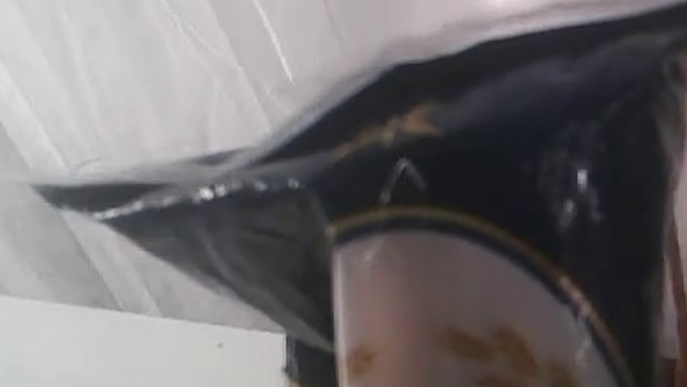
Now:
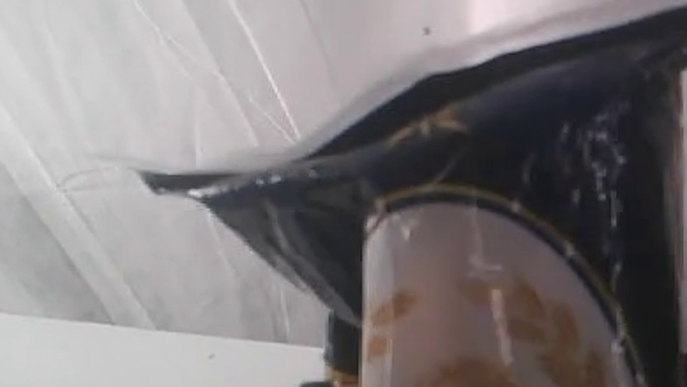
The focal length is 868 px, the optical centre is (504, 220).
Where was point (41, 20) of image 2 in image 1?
[61, 6]
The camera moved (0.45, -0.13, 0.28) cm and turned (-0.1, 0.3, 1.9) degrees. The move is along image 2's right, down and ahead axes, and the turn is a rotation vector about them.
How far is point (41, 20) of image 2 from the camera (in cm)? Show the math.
In image 1: (61, 6)
Lens distortion: small
With the camera's turn undone = (61, 6) rotated by (0.1, -0.3, -1.9) degrees = (48, 19)
Shift in x = 48 − 41 = 7 px, too small to triangulate
Estimated depth ≈ 71.9 cm
